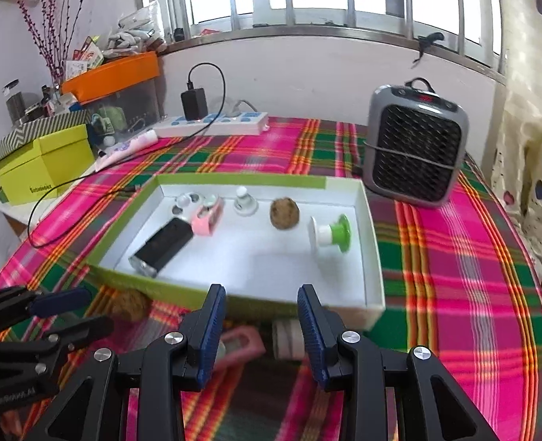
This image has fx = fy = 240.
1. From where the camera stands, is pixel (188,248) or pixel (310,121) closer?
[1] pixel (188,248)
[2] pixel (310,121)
[1]
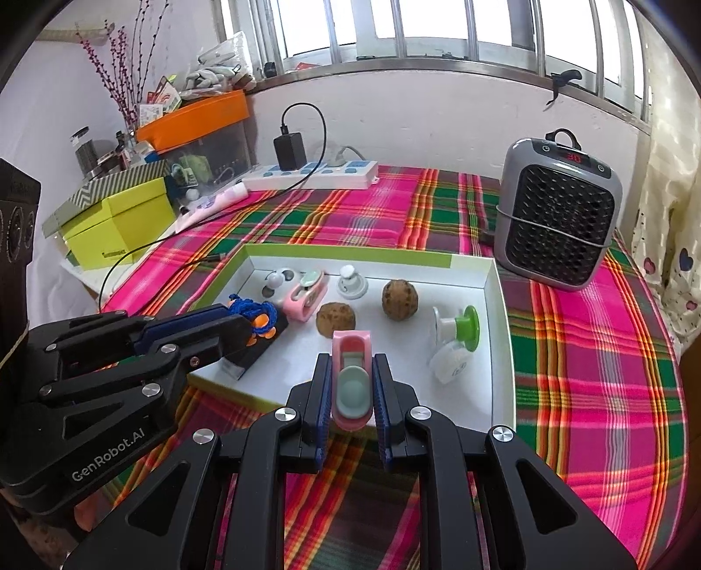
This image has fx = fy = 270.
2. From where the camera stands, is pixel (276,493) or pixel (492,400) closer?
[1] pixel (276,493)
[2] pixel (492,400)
[1]
